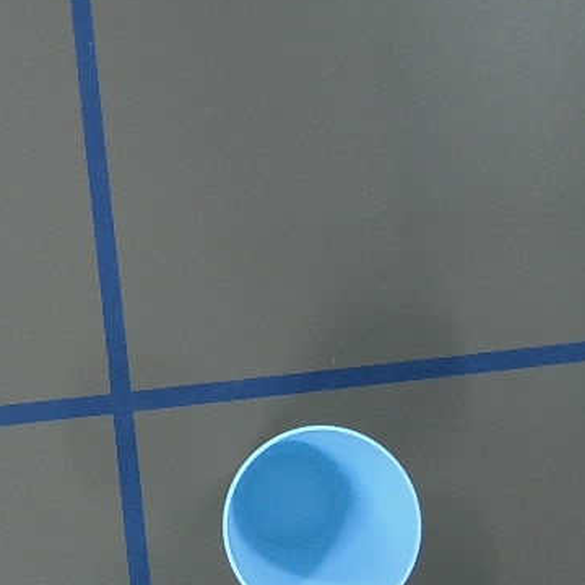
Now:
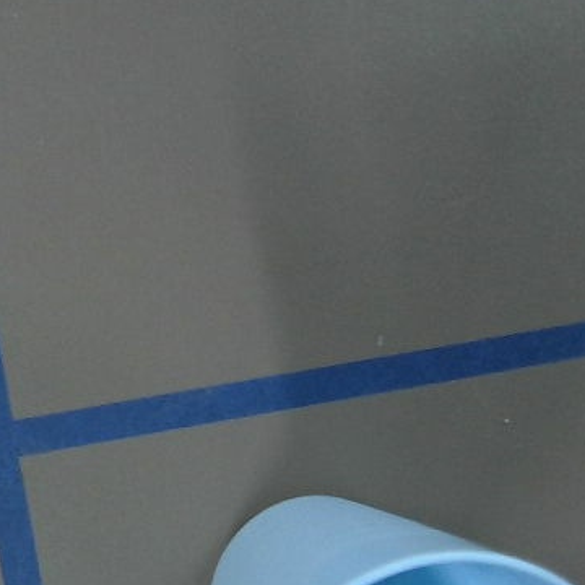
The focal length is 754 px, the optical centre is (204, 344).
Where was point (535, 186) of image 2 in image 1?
[419, 281]
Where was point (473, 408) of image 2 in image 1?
[384, 401]
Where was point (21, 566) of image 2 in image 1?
[130, 473]
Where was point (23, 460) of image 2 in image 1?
[135, 414]
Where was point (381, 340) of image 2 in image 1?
[333, 360]
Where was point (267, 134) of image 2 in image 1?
[275, 247]
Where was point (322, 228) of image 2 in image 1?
[303, 298]
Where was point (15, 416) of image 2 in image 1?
[132, 389]
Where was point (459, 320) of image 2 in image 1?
[376, 352]
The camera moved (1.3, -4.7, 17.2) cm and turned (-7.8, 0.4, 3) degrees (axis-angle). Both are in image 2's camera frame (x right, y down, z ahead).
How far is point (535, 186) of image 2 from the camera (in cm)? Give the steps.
Same point in image 1: (419, 281)
Lens distortion: small
Corrected for the turn = (419, 281) rotated by (7.8, -0.4, -3) degrees = (412, 165)
Parallax in x = 412 - 535 = -123 px
Pixels from centre = 412 - 204 = 208 px
Depth = (focal length * move right - pixels from centre * move ahead) / parallax = (754 * 1.3 - 208 * 17.2) / (-123) = (980.2 - 3577.6) / (-123) = -2597.4 / (-123) = 21.1 cm
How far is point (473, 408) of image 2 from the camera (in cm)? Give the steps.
Same point in image 1: (384, 401)
Lens distortion: small
Corrected for the turn = (384, 401) rotated by (7.8, -0.4, -3) degrees = (378, 289)
Parallax in y = 289 - 408 = -119 px
Pixels from centre = 289 - 344 = -55 px
Depth = (focal length * move down - pixels from centre * move ahead) / parallax = (754 * (-4.7) - (-55) * 17.2) / (-119) = (-3543.8 - (-946)) / (-119) = -2597.8 / (-119) = 21.8 cm
